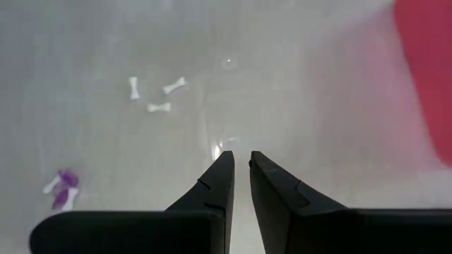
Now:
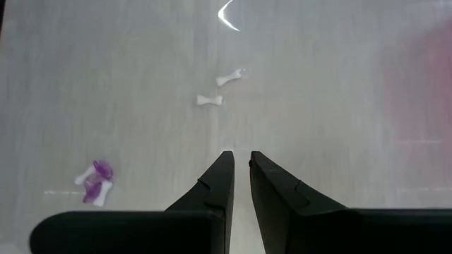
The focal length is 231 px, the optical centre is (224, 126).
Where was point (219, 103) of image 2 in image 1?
[168, 109]
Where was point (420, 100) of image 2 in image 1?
[340, 95]
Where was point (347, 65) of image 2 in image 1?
[278, 67]
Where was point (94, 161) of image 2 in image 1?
[59, 171]
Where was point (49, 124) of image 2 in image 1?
[15, 140]
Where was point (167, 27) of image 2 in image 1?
[117, 41]
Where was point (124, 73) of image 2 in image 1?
[81, 87]
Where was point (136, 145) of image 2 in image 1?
[97, 153]
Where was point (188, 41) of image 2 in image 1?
[137, 54]
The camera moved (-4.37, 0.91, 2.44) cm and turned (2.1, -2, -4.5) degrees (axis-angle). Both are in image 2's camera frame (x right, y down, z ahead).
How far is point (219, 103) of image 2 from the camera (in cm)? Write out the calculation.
Same point in image 1: (168, 109)
Lens distortion: small
Corrected for the turn = (168, 109) rotated by (-2.1, 2, 4.5) degrees = (178, 114)
Shift in x = 178 - 219 = -41 px
Pixels from centre = 178 - 224 = -46 px
Depth = (focal length * move right - pixels from centre * move ahead) / shift = (231 * (-4.37) - (-46) * 2.44) / (-41) = (-1009.47 - (-112.24)) / (-41) = -897.23 / (-41) = 21.9 cm
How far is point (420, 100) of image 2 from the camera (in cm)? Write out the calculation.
Same point in image 1: (340, 95)
Lens distortion: small
Corrected for the turn = (340, 95) rotated by (-2.1, 2, 4.5) degrees = (352, 113)
Shift in x = 352 - 420 = -68 px
Pixels from centre = 352 - 224 = 128 px
Depth = (focal length * move right - pixels from centre * move ahead) / shift = (231 * (-4.37) - 128 * 2.44) / (-68) = (-1009.47 - 312.32) / (-68) = -1321.79 / (-68) = 19.4 cm
